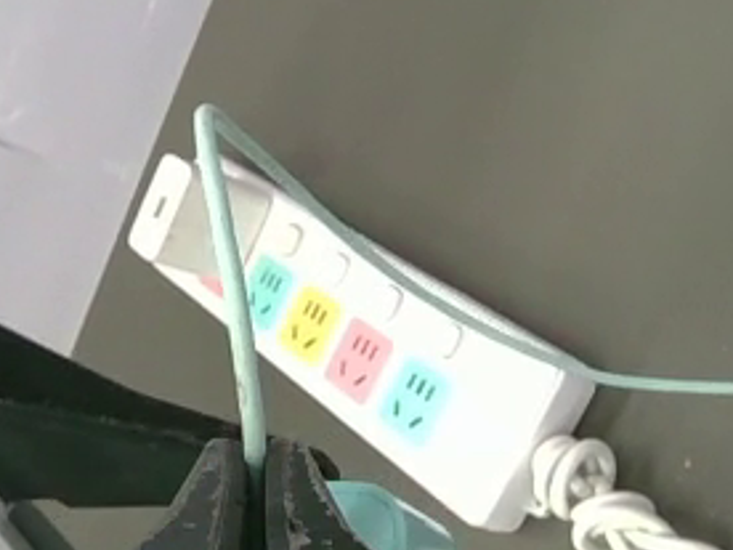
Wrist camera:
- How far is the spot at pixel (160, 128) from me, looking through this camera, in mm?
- About 724 mm.
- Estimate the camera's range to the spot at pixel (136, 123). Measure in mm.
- It's about 789 mm away.
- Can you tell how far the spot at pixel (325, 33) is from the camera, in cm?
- The spot at pixel (325, 33) sits about 63 cm away.
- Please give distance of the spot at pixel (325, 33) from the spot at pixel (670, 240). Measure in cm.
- About 27 cm.
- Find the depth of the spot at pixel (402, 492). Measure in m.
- 0.49 m, roughly.
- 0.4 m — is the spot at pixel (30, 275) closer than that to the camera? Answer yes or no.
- no
